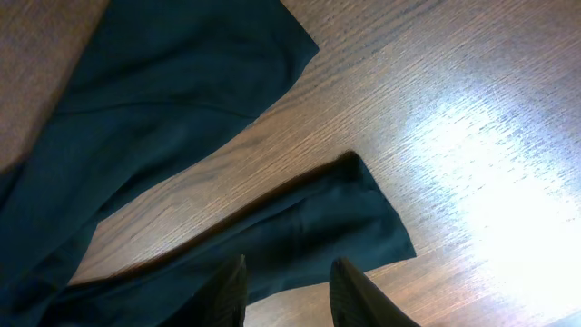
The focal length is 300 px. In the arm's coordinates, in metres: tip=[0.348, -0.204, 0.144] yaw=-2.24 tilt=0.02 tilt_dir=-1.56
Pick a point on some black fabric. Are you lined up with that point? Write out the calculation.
Black fabric: at (191, 63)
Spot straight below the gripper: (285, 129)
Error right in the image: about -0.068 m
Error up in the image: about 0.051 m
Image right, in the arm's axes = (cos(yaw), sin(yaw)) = (cos(-2.24), sin(-2.24)) = (-0.620, -0.784)
Image up, in the arm's axes = (-sin(yaw), cos(yaw)) = (0.784, -0.620)
Move = error right * image right + error up * image up = -0.068 * (-0.620, -0.784) + 0.051 * (0.784, -0.620) = (0.082, 0.022) m
Target = tip + move = (0.348, -0.204) + (0.082, 0.022) = (0.430, -0.182) m
Length of the move = sqrt(0.082^2 + 0.022^2) = 0.085 m
Lined up (within 0.02 m)? 0.085 >= 0.02, so no
